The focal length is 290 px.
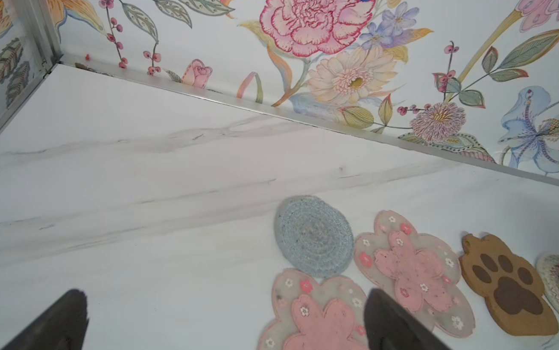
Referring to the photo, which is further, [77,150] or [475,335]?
[475,335]

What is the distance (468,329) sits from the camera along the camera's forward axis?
1.371 ft

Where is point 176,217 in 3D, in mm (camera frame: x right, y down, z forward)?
(-136, 51, 363)

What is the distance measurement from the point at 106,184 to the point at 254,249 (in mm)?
211

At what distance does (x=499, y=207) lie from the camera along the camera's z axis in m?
0.559

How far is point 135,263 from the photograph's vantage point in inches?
12.58

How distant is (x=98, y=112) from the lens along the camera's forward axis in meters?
0.402

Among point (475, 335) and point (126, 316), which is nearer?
point (126, 316)

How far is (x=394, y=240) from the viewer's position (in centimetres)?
45.4

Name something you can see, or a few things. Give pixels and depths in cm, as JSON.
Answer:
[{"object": "grey coaster", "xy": [314, 236], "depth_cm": 41.0}, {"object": "marble table", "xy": [131, 182], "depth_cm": 36.6}]

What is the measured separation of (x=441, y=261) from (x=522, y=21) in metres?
0.331

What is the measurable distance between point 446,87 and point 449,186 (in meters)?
0.157

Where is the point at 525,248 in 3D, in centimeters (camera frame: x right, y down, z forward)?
(36.0, 9.9, 52.6)

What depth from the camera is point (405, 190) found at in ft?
1.689

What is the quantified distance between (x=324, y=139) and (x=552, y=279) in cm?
35.4

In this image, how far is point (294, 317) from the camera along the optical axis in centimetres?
35.2

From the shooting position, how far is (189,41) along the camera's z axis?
454 mm

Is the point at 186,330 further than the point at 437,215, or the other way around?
the point at 437,215
